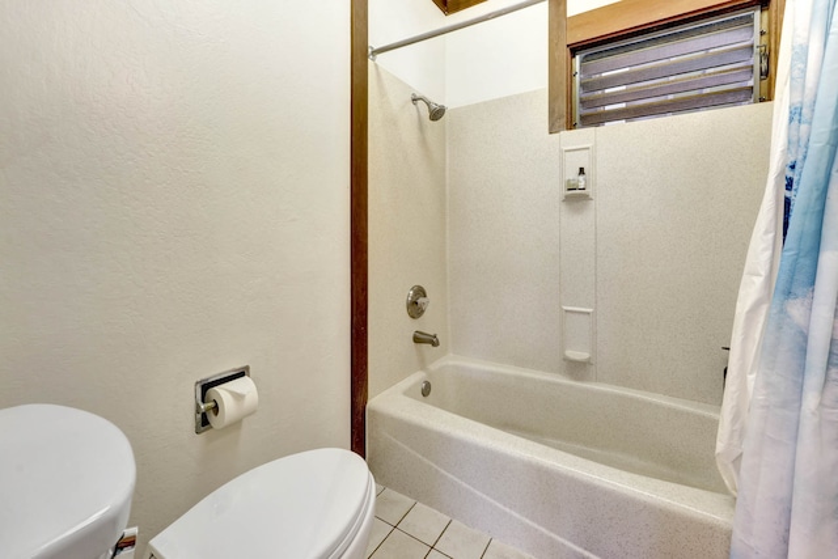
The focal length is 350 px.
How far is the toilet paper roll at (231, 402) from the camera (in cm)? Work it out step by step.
Edge pixels: (205, 412), (258, 393)
Real size ≈ 15.4 cm
Size in pixels = √((258 − 205)² + (412 − 393)²) = 56 px
Distance = focal length × real size / size in pixels = 350 × 15.4 / 56 = 96.2 cm
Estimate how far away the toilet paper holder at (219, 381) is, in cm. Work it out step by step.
Edge pixels: (247, 365), (195, 433)
Real size ≈ 23.7 cm
Size in pixels = √((247 − 195)² + (433 − 365)²) = 86 px
Distance = focal length × real size / size in pixels = 350 × 23.7 / 86 = 96.5 cm
